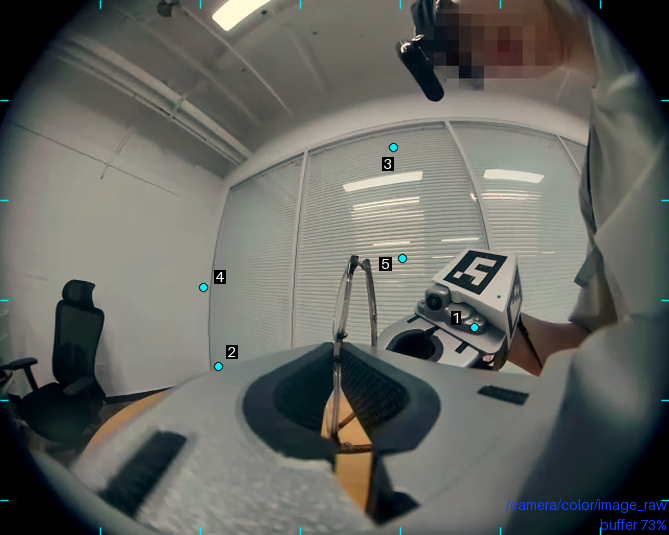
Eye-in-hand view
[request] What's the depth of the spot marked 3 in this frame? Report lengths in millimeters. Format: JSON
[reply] {"answer_mm": 896}
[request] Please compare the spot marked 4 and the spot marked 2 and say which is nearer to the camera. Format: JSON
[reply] {"answer": "spot marked 2"}
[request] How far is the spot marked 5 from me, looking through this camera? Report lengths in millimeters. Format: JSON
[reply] {"answer_mm": 769}
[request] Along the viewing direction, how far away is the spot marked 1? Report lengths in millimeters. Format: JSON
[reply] {"answer_mm": 104}
